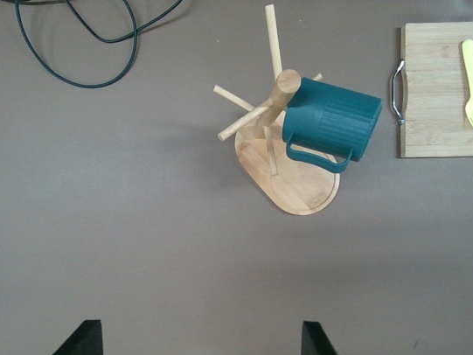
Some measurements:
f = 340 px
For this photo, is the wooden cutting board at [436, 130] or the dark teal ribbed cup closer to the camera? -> the dark teal ribbed cup
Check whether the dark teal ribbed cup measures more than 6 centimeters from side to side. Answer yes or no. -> yes
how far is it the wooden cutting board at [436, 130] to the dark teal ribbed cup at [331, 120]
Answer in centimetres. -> 36.0 centimeters
